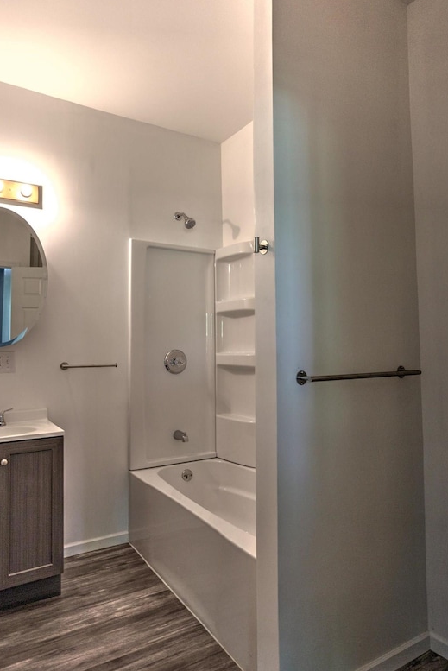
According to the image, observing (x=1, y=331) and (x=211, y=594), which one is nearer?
(x=211, y=594)

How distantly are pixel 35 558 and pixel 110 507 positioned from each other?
2.33 ft

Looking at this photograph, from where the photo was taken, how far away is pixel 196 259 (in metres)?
3.38

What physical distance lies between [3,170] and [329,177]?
1971mm

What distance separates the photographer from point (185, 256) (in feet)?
10.9

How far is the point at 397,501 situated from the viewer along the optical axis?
186cm

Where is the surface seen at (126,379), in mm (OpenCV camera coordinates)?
(-649, 291, 3056)

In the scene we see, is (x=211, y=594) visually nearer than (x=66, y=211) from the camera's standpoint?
Yes

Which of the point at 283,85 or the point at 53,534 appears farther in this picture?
the point at 53,534

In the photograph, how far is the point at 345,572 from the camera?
1.67 metres

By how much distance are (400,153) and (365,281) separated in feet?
2.07

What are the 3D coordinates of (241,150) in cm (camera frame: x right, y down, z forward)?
(12, -134, 332)

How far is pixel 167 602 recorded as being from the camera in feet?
7.50

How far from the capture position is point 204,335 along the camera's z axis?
11.1 feet

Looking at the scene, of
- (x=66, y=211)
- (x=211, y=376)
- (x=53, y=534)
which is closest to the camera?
(x=53, y=534)

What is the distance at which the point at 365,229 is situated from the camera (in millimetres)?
1830

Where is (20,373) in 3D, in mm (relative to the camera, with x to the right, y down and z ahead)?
(-1190, 221, 2677)

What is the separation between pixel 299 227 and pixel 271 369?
513 mm

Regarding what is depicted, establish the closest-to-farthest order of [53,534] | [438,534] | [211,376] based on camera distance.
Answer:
1. [438,534]
2. [53,534]
3. [211,376]

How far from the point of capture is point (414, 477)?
1.93 metres

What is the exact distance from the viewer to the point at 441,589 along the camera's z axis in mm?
1894

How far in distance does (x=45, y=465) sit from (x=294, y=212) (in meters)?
1.73

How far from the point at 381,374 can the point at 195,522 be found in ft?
3.58
